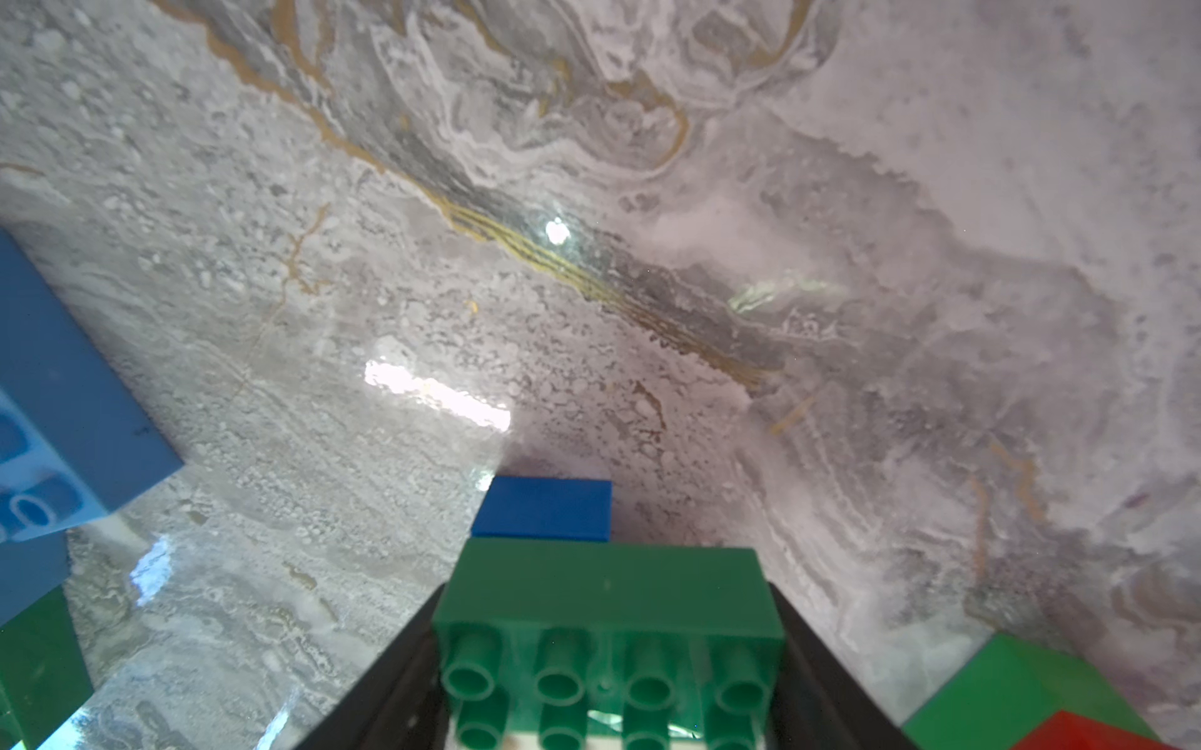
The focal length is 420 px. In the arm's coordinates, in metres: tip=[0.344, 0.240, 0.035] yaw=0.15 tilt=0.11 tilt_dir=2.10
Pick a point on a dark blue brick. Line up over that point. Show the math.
Dark blue brick: at (543, 515)
Where the gripper would land: (603, 607)
Offset right in the image ≈ -0.015 m
Offset up in the image ≈ 0.014 m
Image right, in the arm's axes = (cos(yaw), sin(yaw)) = (cos(0.15), sin(0.15)) = (0.989, 0.149)
Image up, in the arm's axes = (-sin(yaw), cos(yaw)) = (-0.149, 0.989)
Move = offset right × image right + offset up × image up = -0.015 × (0.989, 0.149) + 0.014 × (-0.149, 0.989) = (-0.017, 0.012) m
New position = tip + move = (0.344, 0.240) + (-0.017, 0.012) = (0.327, 0.252) m
Distance to move = √((-0.017)² + 0.012²) = 0.021 m
Already lined up (within 0.02 m)? 0.021 ≥ 0.02, so no
